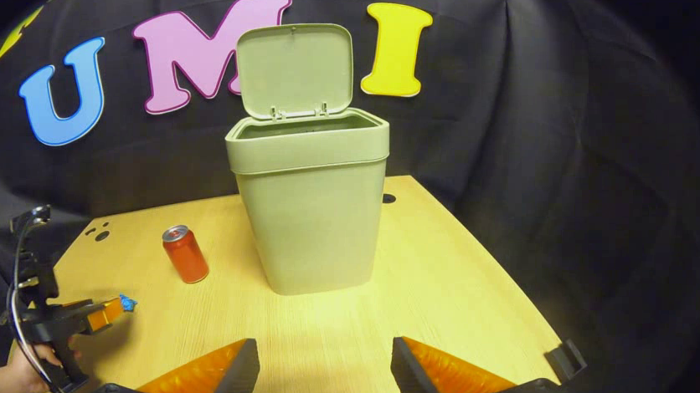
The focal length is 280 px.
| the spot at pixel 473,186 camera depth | 33 inches |
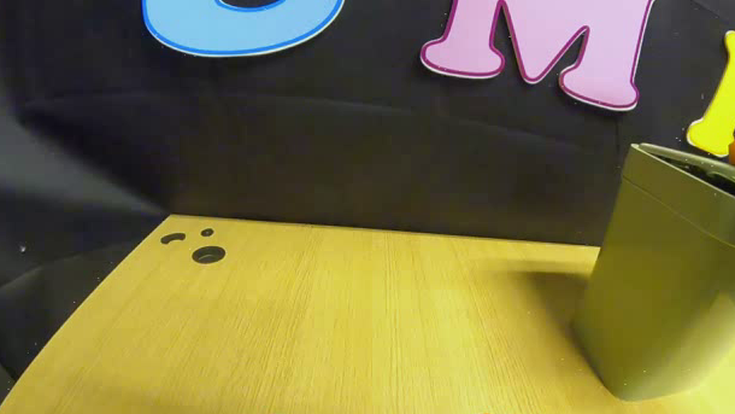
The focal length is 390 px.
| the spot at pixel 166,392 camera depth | 12 inches |
